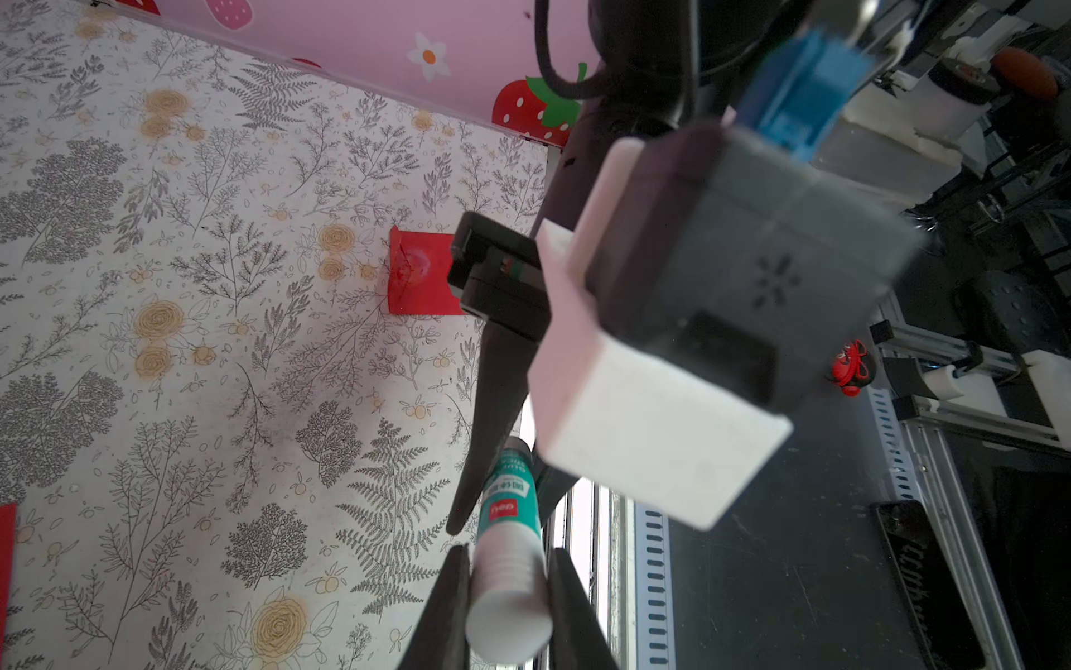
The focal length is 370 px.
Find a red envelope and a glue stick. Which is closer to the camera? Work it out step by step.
Red envelope: pixel (418, 289), depth: about 43.8 cm
Glue stick: pixel (507, 624), depth: about 7.2 cm
Comparison: 7.2 < 43.8
Answer: glue stick
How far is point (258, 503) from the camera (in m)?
0.33
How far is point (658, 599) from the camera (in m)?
0.37
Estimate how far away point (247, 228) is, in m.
0.42
